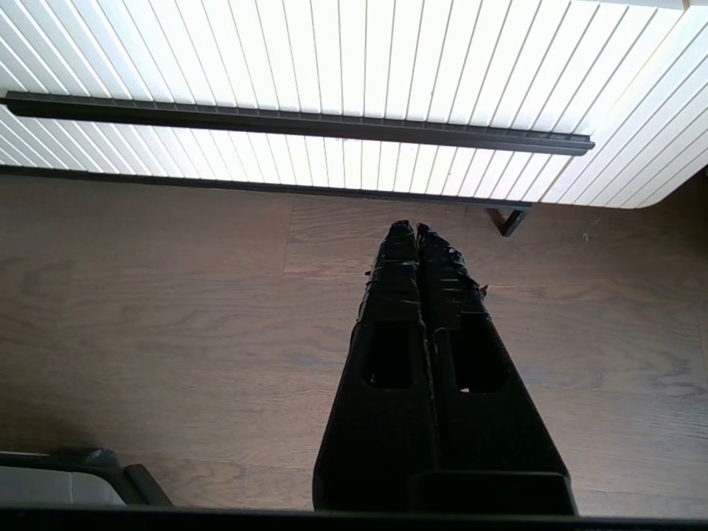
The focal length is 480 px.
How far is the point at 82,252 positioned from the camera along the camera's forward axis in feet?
2.40

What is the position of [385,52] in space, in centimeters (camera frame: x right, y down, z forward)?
(2.5, -17.0, 38.0)

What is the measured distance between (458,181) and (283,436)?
15.80 inches

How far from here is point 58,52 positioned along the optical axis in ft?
1.36

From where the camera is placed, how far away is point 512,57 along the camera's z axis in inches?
14.59

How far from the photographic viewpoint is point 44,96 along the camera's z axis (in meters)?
0.46

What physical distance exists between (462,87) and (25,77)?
400 mm

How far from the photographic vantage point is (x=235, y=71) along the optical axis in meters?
0.42

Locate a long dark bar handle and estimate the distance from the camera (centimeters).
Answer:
(296,124), 46.9 centimeters

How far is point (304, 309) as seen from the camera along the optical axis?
695mm

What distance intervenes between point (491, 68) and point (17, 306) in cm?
71.8

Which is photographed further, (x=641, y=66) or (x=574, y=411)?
(x=574, y=411)

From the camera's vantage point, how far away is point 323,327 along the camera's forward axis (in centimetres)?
68.6

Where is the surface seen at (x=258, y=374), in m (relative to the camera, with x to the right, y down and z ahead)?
(-0.132, 0.151, 0.665)

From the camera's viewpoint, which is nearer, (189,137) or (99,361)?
(189,137)

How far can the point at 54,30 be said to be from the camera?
39.1 centimetres

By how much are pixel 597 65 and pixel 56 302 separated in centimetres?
74.3

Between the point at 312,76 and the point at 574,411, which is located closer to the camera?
the point at 312,76
